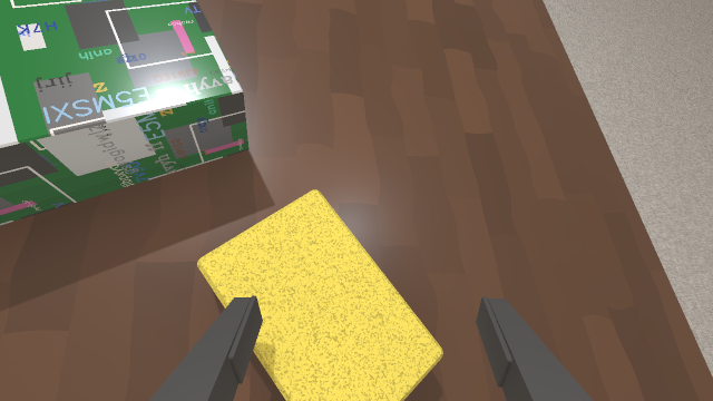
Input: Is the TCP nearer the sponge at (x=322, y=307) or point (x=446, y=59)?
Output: the sponge at (x=322, y=307)
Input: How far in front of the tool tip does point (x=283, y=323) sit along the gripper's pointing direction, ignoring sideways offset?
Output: about 9mm
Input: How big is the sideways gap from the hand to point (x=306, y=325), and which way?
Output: 29mm left
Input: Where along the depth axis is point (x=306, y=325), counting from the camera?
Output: about 158mm
